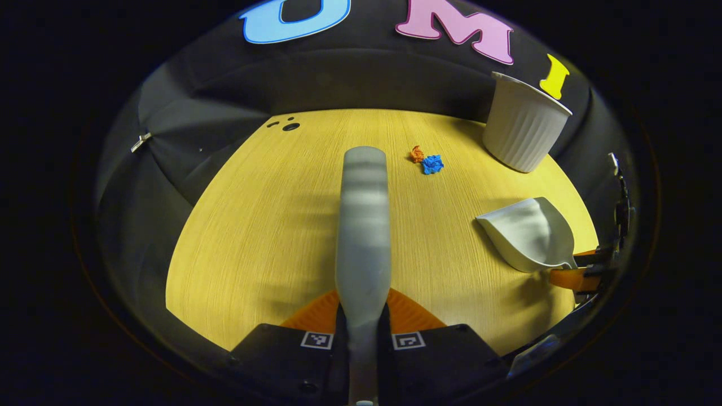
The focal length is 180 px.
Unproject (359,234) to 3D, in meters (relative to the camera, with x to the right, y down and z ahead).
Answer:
(0.000, 0.020, 0.112)

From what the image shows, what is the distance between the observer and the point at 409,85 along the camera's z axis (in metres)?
0.389

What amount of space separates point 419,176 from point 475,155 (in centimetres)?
19.1

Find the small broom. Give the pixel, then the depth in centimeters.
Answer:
[362,226], 11.5 centimeters

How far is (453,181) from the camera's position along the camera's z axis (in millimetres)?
305

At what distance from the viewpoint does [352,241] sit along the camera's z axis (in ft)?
0.364

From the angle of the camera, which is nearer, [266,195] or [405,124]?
[266,195]

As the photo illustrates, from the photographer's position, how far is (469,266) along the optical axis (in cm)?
20.4

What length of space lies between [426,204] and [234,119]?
702mm

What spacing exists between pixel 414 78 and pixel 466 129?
23.3 cm

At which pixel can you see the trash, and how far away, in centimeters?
(427, 160), 31.2 centimeters

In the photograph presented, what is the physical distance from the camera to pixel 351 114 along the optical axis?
0.487 meters

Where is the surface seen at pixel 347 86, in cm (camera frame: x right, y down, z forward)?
(-3.8, -39.6, 41.2)

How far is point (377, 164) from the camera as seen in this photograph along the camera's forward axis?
0.449ft

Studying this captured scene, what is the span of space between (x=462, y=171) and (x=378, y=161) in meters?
0.273

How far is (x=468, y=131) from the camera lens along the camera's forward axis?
16.90 inches

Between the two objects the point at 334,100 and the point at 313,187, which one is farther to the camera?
the point at 334,100

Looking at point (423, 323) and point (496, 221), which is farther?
point (496, 221)

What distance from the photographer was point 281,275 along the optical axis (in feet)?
0.676

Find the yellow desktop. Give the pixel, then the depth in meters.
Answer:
(254, 237), 0.243 meters

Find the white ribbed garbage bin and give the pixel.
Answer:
[522, 127]
